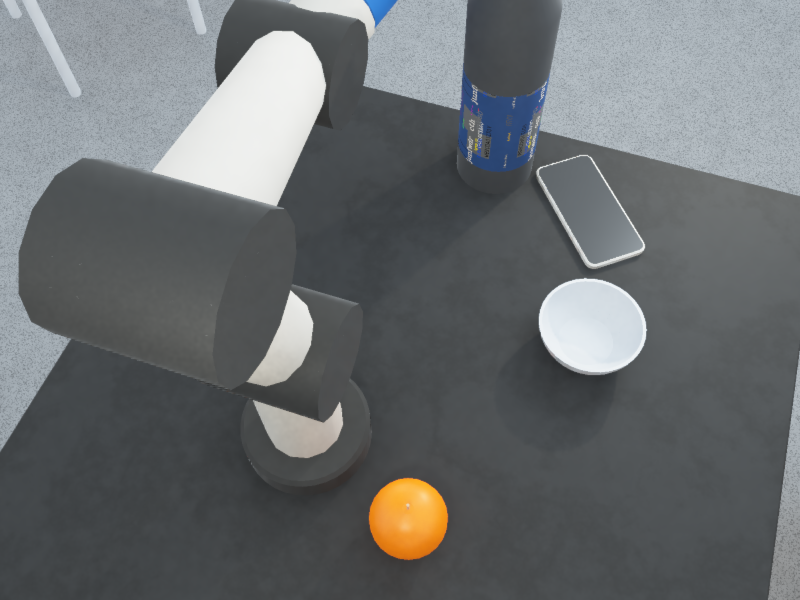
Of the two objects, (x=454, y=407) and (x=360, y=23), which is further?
(x=454, y=407)

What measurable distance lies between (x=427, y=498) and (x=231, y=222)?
0.399 m

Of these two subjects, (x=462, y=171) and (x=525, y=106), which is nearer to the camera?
(x=525, y=106)

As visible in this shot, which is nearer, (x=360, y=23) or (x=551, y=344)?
(x=360, y=23)

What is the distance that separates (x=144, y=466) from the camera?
77.6cm

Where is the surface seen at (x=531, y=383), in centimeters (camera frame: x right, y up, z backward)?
(13.2, -8.4, -81.2)

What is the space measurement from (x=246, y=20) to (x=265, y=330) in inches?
13.33

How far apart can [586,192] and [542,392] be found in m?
0.252

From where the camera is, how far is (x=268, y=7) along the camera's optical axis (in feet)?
2.173

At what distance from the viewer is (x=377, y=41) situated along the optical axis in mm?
2214

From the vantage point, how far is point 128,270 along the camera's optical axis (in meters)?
0.364

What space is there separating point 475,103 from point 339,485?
0.401m

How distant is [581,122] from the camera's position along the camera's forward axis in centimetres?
205.5

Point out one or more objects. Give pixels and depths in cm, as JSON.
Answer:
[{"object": "phone", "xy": [589, 212], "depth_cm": 90.6}]

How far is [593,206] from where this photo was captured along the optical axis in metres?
0.910

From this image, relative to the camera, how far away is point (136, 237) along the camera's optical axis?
36.5cm

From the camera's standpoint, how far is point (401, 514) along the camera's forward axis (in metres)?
0.686

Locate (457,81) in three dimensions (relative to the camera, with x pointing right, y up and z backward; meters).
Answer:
(0.151, 0.574, -2.134)
